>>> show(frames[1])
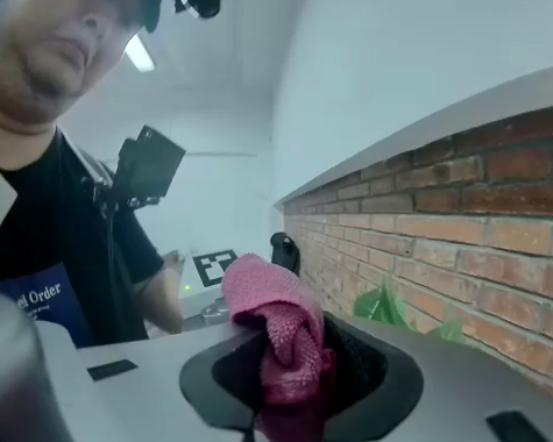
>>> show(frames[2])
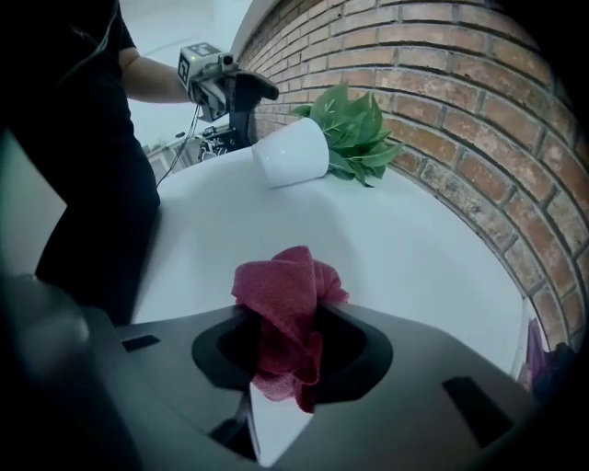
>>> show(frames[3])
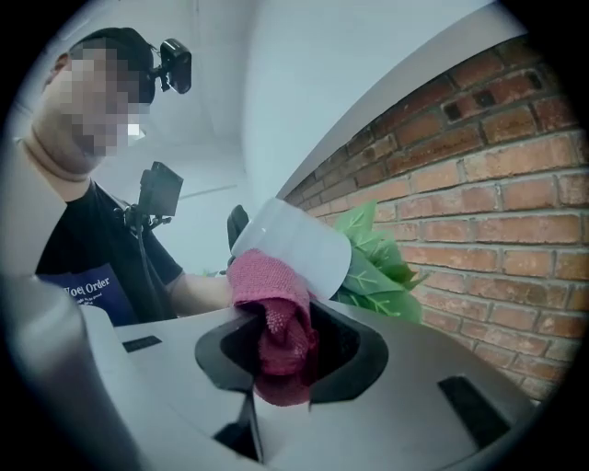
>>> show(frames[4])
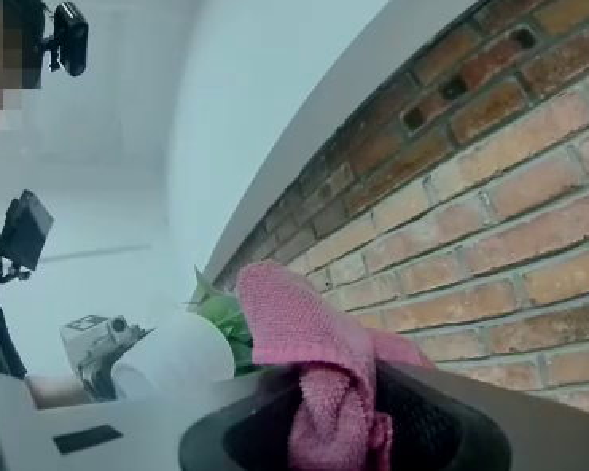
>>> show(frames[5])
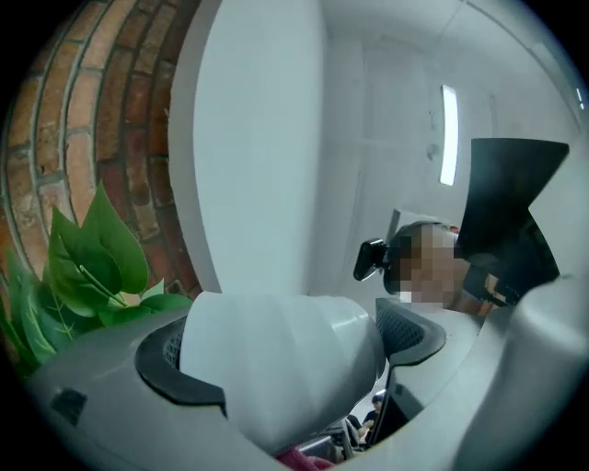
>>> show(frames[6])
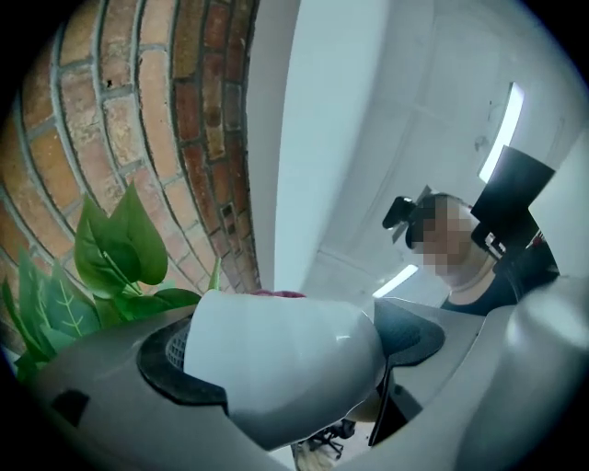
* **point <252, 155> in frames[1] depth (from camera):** 98 in.
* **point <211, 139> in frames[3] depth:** 85 in.
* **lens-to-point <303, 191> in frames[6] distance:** 20 in.
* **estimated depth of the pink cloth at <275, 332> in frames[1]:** 3 in.
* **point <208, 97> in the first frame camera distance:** 95 in.
